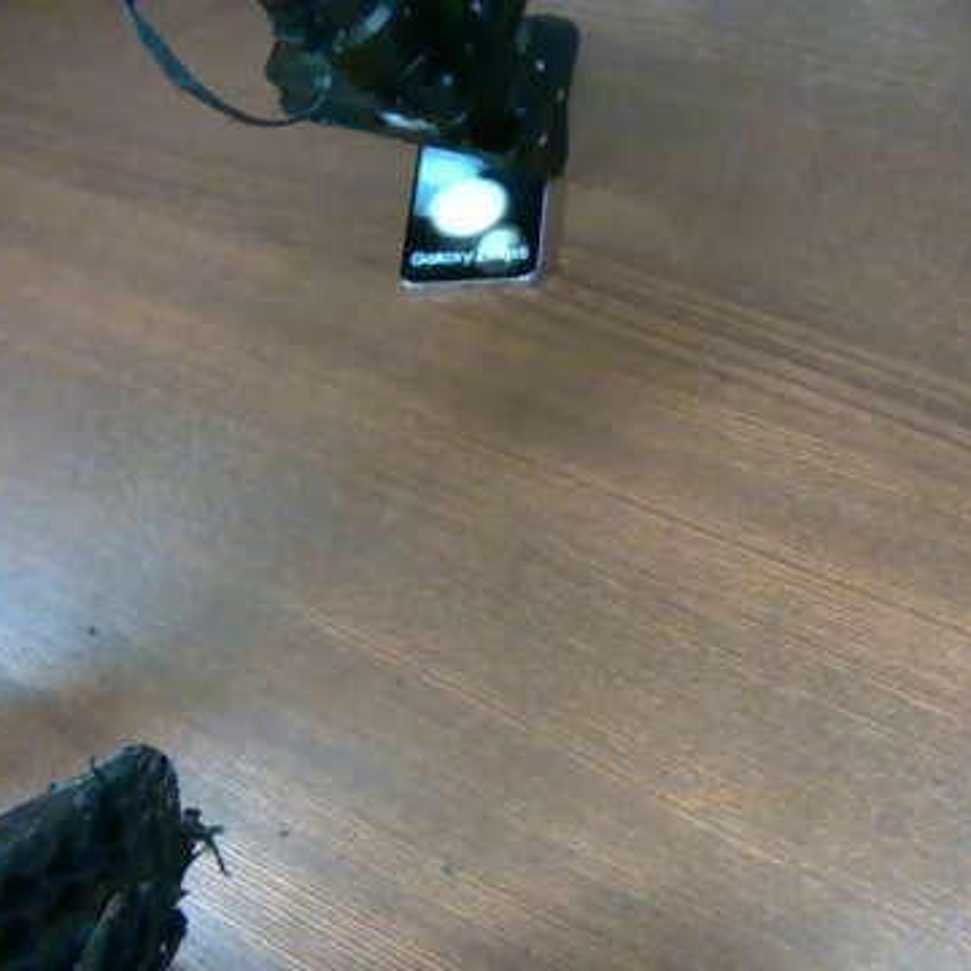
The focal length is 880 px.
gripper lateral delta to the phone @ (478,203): left 65 millimeters
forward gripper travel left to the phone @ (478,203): 382 millimeters
